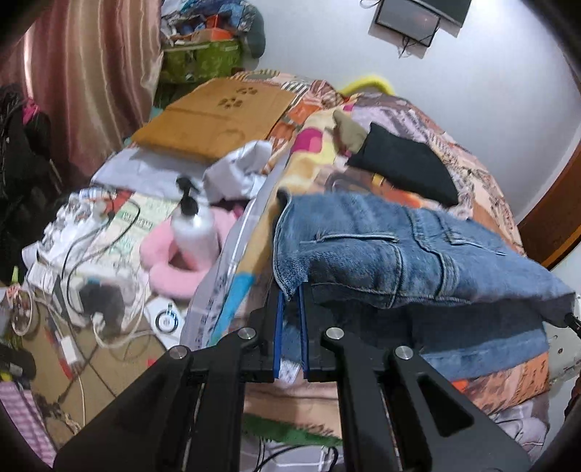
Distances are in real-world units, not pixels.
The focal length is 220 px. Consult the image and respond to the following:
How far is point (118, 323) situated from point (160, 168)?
366 mm

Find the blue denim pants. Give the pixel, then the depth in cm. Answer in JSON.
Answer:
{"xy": [392, 254], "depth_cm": 11.9}

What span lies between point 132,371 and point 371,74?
6.022 ft

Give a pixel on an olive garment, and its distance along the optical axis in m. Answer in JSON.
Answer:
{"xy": [348, 131], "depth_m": 0.441}

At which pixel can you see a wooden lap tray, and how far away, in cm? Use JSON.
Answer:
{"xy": [217, 116], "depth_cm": 50.2}

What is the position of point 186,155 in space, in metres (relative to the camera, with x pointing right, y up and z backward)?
(-0.227, 0.172, -0.424)

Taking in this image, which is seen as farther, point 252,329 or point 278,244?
point 278,244

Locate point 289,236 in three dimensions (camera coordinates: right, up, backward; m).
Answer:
(-0.001, -0.001, -0.131)

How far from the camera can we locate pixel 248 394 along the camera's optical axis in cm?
13.1

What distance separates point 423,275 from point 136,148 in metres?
0.703

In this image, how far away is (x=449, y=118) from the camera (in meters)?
1.209

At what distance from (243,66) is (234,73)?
2.055ft

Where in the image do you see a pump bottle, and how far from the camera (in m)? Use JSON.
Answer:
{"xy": [192, 228], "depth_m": 0.285}

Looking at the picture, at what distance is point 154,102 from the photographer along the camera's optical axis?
45.05 inches

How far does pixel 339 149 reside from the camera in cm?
44.2

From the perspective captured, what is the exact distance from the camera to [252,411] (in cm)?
12.6

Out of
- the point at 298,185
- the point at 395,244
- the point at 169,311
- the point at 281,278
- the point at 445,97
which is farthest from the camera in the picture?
the point at 445,97

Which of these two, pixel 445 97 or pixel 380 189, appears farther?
pixel 445 97

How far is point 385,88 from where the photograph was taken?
1.223m

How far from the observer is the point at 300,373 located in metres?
0.145

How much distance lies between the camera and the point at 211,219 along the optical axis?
1.011 ft
